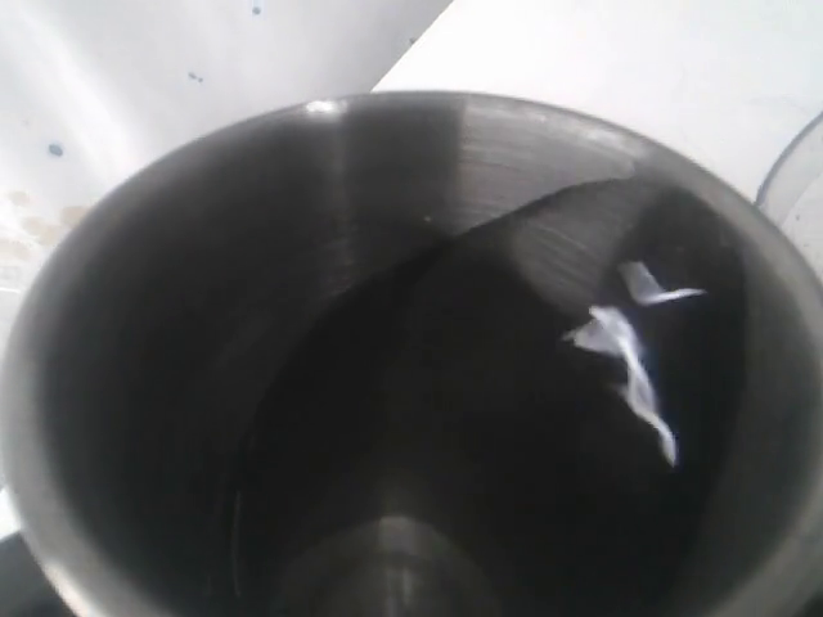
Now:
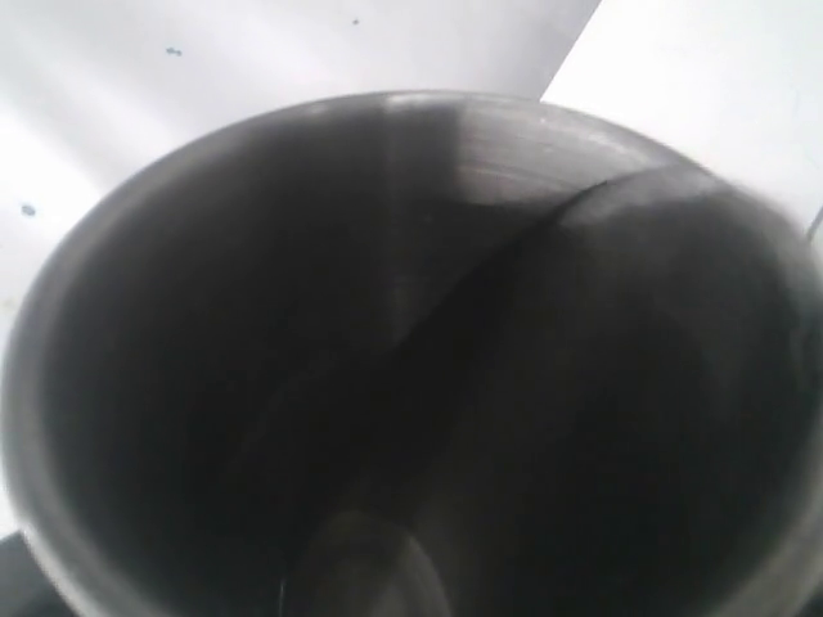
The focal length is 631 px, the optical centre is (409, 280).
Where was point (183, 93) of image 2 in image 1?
out of view
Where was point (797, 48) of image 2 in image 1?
[679, 29]
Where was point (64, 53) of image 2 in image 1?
out of view
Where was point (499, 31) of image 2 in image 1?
out of view
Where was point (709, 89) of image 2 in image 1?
[591, 51]
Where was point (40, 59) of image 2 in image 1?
out of view
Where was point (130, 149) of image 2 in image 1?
out of view
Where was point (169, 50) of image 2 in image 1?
out of view
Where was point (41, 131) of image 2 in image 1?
out of view
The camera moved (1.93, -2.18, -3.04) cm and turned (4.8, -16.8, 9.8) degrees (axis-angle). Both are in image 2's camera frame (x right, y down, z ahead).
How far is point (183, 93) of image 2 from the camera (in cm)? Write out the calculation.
Match in image 1: out of view, so can't triangulate
Depth by eye ≈ 48.7 cm
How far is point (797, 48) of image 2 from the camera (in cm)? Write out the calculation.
Match in image 1: (679, 29)
Lens distortion: small
Corrected for the turn = (679, 29) rotated by (-4.8, 16.8, -9.8) degrees = (867, -15)
Shift in x = 867 − 797 = 70 px
Pixels from centre = 867 − 409 = 458 px
Depth = (focal length × move right − pixels from centre × move ahead) / shift = (631 × 1.93 − 458 × (-3.04)) / 70 = (1217.83 − (-1392.32)) / 70 = 2610.15 / 70 = 37.3 cm
